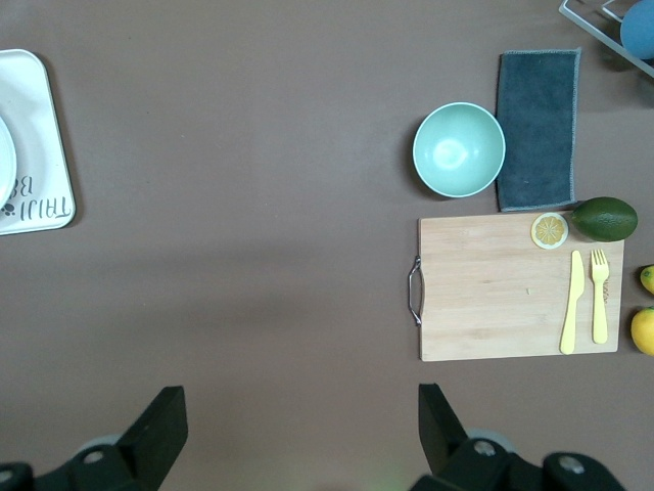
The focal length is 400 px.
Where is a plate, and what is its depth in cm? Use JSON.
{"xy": [7, 150], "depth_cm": 60.2}
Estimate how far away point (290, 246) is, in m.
0.631
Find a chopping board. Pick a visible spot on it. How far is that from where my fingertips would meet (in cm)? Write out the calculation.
Where the fingertips would meet: pixel (303, 391), depth ≈ 16.4 cm
Chopping board: pixel (496, 288), depth ≈ 63.5 cm
Forward = object depth - fingertip depth = 63.5 - 16.4 = 47.1 cm
Right of the fingertips ≈ 27.9 cm
Down from the fingertips ≈ 0.8 cm
Distance = sqrt(forward^2 + right^2 + down^2) = sqrt(47.1^2 + 27.9^2 + 0.8^2) = 54.7 cm
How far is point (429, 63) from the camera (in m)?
0.592
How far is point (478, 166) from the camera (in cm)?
59.2
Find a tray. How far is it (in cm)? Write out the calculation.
Pixel: (42, 204)
Edge pixels: (37, 58), (37, 230)
Apparent size = 230 - 58 = 172 px
Actual size ≈ 25.7 cm
Depth = focal length * actual size / apparent size = 400 * 25.7 / 172 = 59.8 cm
